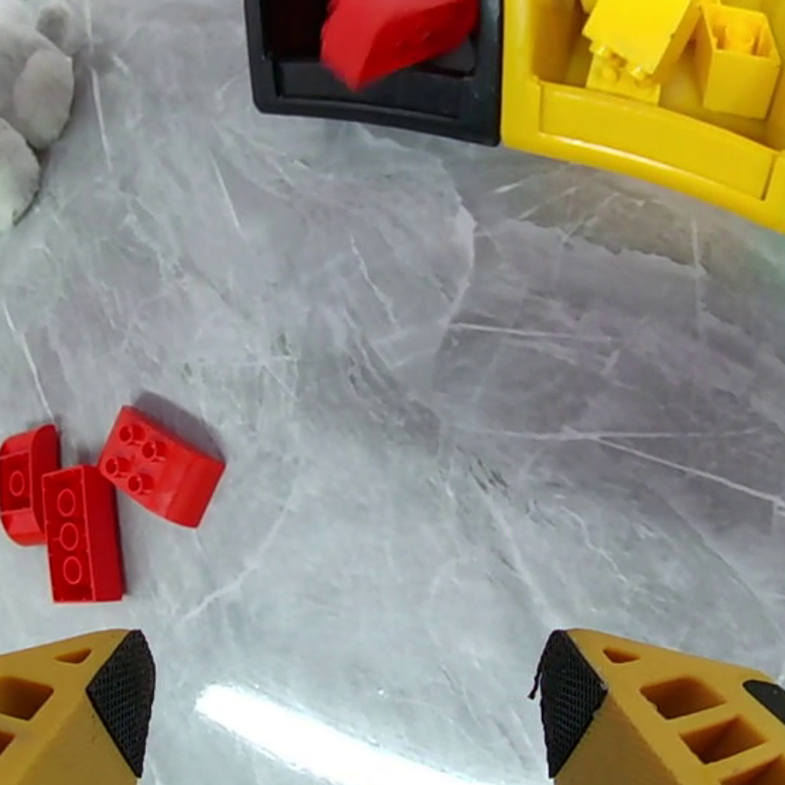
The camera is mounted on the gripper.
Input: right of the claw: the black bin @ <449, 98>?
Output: Yes.
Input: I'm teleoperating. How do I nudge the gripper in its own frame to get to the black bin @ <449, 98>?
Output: 4.0 centimetres to the right, 8.1 centimetres up, 17.9 centimetres forward.
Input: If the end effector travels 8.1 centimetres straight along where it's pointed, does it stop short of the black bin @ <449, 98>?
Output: Yes.
